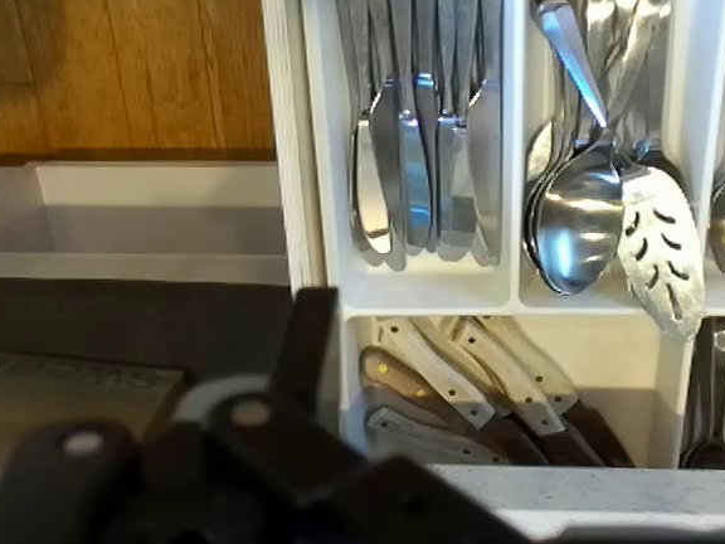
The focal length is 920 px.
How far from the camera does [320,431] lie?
4.46 inches

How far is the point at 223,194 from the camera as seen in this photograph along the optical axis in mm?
1221

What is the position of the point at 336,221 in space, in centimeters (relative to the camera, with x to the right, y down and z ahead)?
(-1.7, -3.4, 61.4)

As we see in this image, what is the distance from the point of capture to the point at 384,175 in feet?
1.971

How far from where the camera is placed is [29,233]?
1288mm

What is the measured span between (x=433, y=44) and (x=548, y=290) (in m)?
0.178

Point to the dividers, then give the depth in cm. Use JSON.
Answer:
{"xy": [516, 82], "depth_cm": 54.1}

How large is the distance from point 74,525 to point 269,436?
0.97 inches

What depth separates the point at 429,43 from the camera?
1.800 ft

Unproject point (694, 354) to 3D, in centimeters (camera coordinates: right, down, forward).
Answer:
(23.6, 5.9, 64.9)

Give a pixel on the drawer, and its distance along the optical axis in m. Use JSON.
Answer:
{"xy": [286, 82], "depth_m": 0.546}

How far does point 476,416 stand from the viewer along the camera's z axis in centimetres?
67.5

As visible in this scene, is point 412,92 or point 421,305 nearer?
point 412,92

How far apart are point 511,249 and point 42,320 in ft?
3.358

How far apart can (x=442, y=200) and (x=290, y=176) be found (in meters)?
0.103

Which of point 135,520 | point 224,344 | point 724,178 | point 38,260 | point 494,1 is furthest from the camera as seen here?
point 224,344

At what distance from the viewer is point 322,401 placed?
13.3cm

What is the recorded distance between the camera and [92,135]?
1197 millimetres

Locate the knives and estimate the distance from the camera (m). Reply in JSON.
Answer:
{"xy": [422, 82], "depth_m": 0.562}

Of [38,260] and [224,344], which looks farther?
[224,344]
